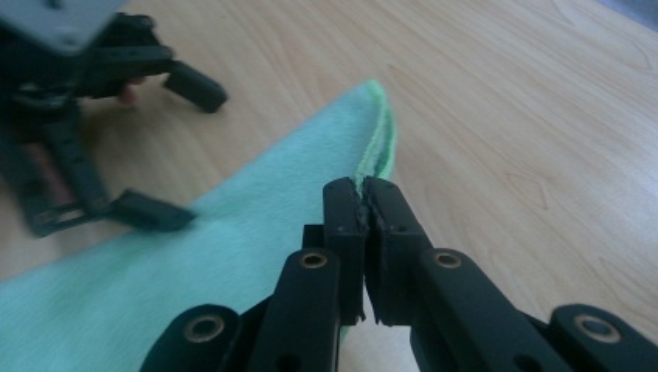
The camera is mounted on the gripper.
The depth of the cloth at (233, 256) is 19.6 centimeters.
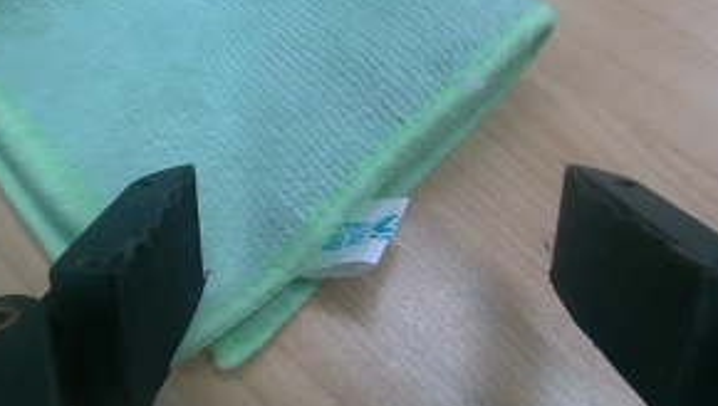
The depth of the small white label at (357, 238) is 10.9 centimeters.
